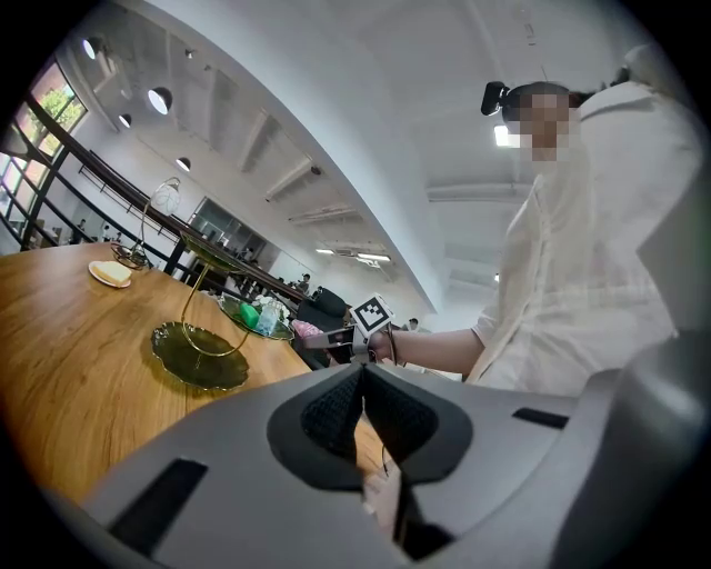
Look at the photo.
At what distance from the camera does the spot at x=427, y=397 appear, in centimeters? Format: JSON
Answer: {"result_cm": 6.1}
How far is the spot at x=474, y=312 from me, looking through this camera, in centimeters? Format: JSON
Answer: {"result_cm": 366.7}
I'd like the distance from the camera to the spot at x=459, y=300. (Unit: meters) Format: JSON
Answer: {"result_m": 4.037}
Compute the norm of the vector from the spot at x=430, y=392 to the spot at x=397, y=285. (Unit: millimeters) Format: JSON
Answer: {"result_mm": 5403}
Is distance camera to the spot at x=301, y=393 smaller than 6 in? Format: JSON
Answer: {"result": true}
